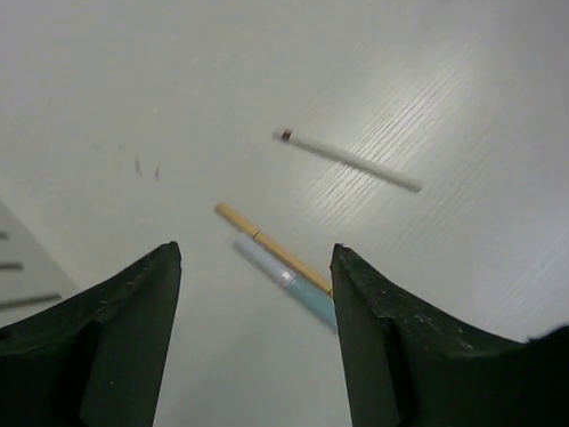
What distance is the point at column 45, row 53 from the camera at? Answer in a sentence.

That's 37.9 cm.

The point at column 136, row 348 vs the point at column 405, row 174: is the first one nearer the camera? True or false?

true

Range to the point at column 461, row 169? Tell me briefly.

About 36.2 cm from the camera.

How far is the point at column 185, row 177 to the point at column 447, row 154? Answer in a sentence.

That's roughly 21.5 cm.

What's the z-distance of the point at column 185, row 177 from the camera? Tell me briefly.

36.6 cm, roughly.

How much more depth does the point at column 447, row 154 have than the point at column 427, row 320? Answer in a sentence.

My estimate is 27.7 cm.

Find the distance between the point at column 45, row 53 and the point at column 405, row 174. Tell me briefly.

Around 32.6 cm.

